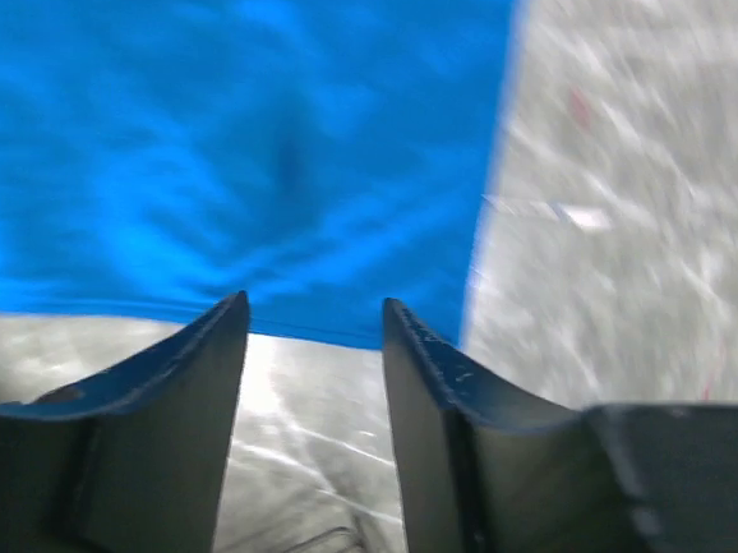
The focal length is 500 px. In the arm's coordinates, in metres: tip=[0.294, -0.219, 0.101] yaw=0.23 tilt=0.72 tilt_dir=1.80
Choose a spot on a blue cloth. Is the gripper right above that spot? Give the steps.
Blue cloth: at (215, 118)
Spot straight below the gripper: (324, 257)
Gap right in the image ≈ -0.050 m
Gap up in the image ≈ 0.064 m
Image right, in the arm's axes = (cos(yaw), sin(yaw)) = (cos(0.23), sin(0.23)) = (0.974, 0.228)
Image up, in the arm's axes = (-sin(yaw), cos(yaw)) = (-0.228, 0.974)
Move = gap right × image right + gap up × image up = -0.050 × (0.974, 0.228) + 0.064 × (-0.228, 0.974) = (-0.063, 0.051) m
Target = tip + move = (0.294, -0.219) + (-0.063, 0.051) = (0.231, -0.168) m
Length of the move = √((-0.063)² + 0.051²) = 0.081 m
Lined up (within 0.02 m)? 0.081 ≥ 0.02, so no
